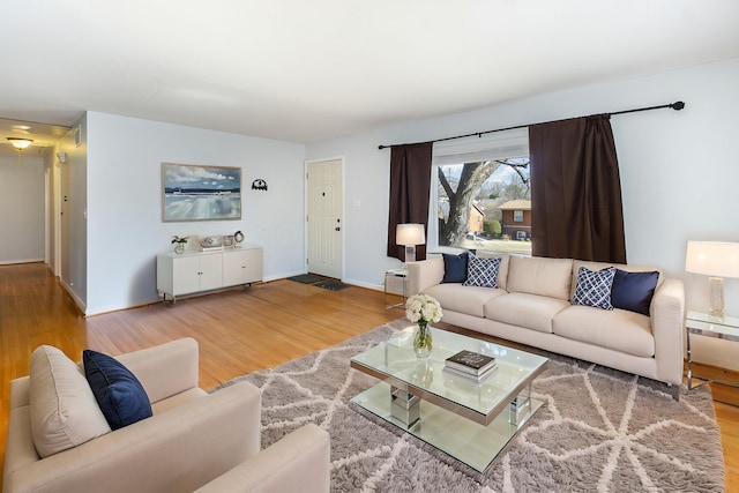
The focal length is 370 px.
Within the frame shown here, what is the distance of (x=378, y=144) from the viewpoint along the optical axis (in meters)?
5.45

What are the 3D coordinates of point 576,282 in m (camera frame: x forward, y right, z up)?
(3.38, 1.90, -0.33)

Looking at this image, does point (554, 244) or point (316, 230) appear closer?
point (554, 244)

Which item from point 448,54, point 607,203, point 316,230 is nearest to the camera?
point 448,54

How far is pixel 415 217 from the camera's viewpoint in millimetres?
4965

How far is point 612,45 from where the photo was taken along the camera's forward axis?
2.68 m

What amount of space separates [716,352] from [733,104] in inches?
78.1

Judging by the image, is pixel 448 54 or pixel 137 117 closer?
pixel 448 54

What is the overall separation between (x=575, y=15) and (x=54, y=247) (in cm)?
853

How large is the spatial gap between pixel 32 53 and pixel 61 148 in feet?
12.6

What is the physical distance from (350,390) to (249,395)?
4.21ft

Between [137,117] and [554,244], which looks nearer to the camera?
[554,244]

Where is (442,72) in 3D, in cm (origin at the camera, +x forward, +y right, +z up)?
(315, 63, 149)

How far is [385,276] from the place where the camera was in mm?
5449

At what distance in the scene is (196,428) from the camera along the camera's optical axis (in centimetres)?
123

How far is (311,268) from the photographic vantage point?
6.80m

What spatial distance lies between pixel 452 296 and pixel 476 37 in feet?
7.31

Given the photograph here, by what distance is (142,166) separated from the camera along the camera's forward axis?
482 centimetres

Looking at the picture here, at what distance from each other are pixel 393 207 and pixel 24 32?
3884mm

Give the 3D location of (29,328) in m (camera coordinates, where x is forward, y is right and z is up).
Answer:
(3.92, -3.61, -0.87)

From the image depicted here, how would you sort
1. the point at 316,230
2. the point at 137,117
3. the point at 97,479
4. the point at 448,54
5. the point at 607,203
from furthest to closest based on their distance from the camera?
1. the point at 316,230
2. the point at 137,117
3. the point at 607,203
4. the point at 448,54
5. the point at 97,479

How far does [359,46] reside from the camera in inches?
105

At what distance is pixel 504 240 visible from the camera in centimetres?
437
